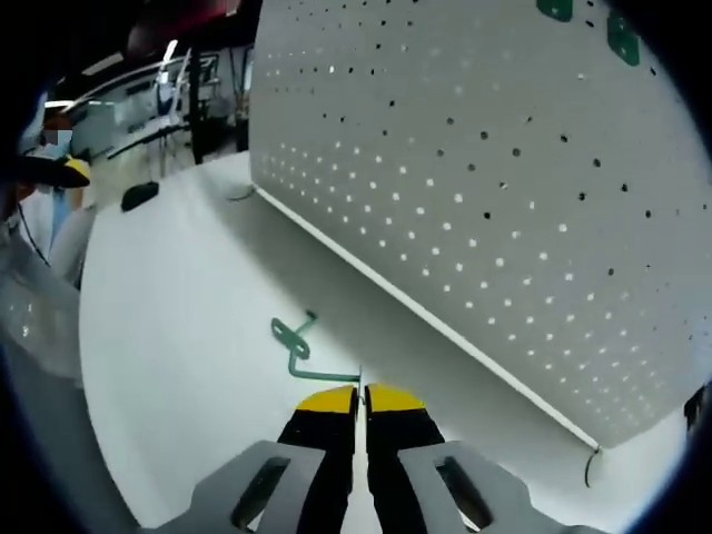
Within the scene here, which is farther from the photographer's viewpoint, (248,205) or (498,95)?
(248,205)

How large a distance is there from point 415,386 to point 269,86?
1.280 ft

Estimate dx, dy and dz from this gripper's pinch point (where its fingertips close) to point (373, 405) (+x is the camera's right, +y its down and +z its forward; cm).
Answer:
(-0.6, -0.5, -4.6)

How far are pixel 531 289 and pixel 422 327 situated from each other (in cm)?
11.5

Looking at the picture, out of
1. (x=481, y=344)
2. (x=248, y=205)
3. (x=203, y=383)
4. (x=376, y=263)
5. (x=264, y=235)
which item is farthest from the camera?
(x=248, y=205)

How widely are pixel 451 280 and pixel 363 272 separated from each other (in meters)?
0.105

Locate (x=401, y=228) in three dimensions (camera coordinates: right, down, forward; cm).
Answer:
(3.7, -4.2, 20.8)

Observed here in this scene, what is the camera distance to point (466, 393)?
18.2 centimetres

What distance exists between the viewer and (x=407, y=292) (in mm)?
239

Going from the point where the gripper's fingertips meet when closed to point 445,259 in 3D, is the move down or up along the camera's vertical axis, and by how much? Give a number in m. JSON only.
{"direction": "up", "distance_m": 0.069}

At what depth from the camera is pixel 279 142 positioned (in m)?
0.265

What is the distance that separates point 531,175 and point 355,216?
0.172 meters

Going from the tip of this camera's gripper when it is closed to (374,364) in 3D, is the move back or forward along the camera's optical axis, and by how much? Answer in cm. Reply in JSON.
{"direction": "forward", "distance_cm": 6.5}

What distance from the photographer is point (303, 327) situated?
20.5cm

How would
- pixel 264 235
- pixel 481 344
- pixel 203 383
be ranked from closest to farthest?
pixel 203 383 → pixel 481 344 → pixel 264 235

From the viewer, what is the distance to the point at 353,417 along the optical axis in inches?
3.04

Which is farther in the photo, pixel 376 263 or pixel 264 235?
pixel 264 235

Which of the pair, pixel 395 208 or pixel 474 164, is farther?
pixel 395 208

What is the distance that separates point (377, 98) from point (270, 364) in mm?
238

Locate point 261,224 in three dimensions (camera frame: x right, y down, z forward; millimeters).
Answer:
(-138, -72, 305)

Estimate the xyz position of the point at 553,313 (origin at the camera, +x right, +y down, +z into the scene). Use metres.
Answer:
(0.150, 0.029, 0.137)

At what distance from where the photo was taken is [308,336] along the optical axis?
0.662 ft

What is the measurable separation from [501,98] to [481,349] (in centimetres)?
21.7

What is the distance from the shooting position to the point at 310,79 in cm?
18.1

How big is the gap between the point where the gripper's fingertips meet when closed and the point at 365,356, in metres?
0.071

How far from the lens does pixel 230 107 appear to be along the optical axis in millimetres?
2870

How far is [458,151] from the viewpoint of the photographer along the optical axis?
0.139m
